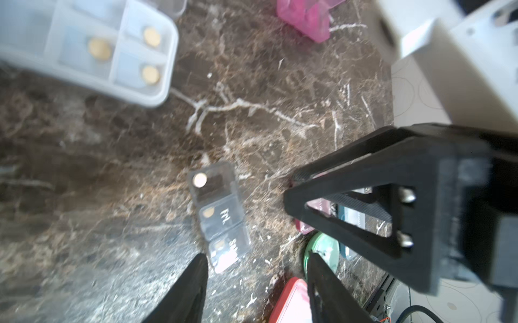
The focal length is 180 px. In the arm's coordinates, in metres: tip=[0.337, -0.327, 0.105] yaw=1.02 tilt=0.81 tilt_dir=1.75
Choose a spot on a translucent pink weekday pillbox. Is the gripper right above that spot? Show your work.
Translucent pink weekday pillbox: pixel (306, 14)
Spot straight below the gripper: (202, 227)
Gap right in the image ≈ 0.129 m
Gap up in the image ≈ 0.232 m
Image right, in the arm's axes = (cos(yaw), sin(yaw)) = (cos(1.02), sin(1.02)) = (0.523, 0.852)
Image up, in the arm's axes = (-sin(yaw), cos(yaw)) = (-0.852, 0.523)
Move = gap right · image right + gap up · image up = 0.129 · (0.523, 0.852) + 0.232 · (-0.852, 0.523) = (-0.130, 0.231) m
New position = tip + move = (0.337, -0.327) + (-0.130, 0.231) = (0.207, -0.096) m
Length of the move = √((-0.130)² + 0.231²) = 0.265 m
Lined up (within 0.02 m)? 0.265 ≥ 0.02, so no
